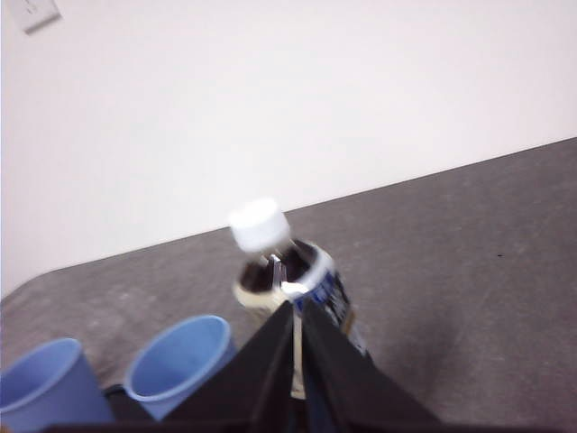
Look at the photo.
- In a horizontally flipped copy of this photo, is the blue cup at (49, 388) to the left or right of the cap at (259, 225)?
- right
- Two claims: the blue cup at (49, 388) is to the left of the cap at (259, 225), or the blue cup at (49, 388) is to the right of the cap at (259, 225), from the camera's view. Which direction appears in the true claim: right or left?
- left
